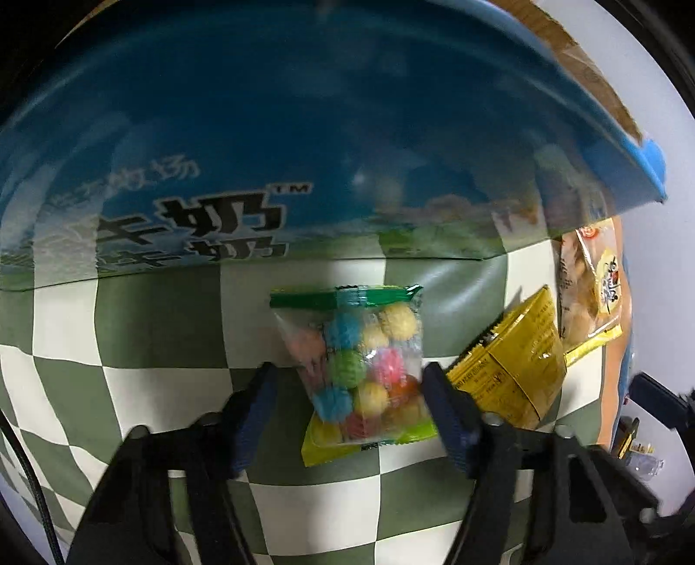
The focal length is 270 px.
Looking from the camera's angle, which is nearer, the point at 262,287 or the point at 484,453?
the point at 484,453

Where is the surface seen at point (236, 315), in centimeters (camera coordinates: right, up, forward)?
(-5.5, -1.0, 12.0)

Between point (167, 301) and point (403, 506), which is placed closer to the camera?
point (167, 301)

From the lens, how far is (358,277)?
0.431 ft

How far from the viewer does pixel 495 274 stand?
0.150 m

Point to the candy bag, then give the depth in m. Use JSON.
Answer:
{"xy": [512, 370], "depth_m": 0.134}

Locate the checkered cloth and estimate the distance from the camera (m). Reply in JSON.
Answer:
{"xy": [151, 322], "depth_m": 0.109}

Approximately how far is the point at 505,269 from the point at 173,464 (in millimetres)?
195

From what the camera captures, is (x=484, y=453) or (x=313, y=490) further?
(x=313, y=490)

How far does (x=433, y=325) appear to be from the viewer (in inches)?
5.60

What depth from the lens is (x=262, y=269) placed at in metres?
0.123

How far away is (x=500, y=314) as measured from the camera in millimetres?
151

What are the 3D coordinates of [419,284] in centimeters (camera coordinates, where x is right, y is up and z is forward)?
(3.7, 0.6, 13.9)

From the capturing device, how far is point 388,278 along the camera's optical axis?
0.443ft

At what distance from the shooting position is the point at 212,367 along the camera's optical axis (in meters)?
0.118

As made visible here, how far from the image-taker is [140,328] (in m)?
0.108

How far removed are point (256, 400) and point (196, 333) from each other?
56 mm

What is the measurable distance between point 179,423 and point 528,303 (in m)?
0.224

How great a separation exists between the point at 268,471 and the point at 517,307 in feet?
0.609
